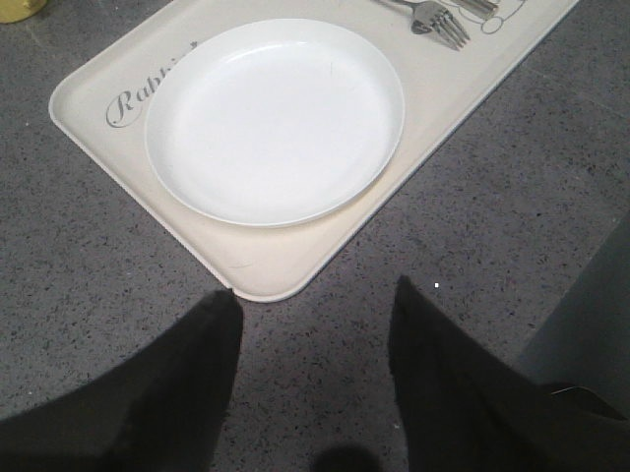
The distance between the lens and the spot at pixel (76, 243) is 0.33 meters.
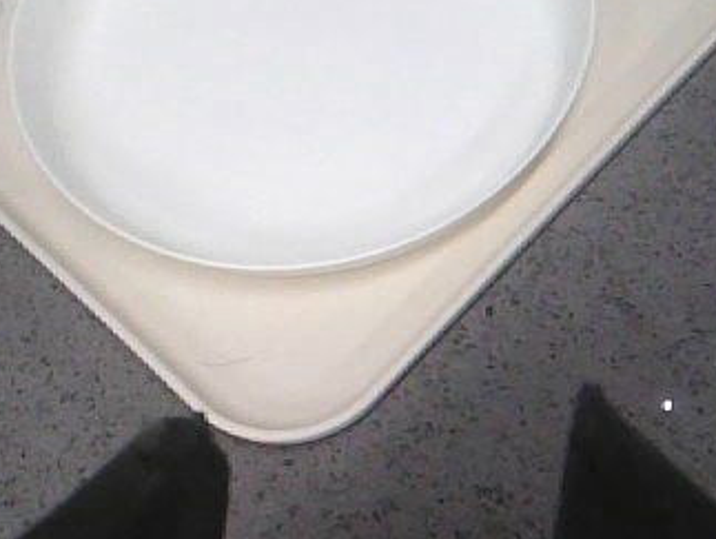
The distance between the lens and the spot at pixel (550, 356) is 0.30 meters.
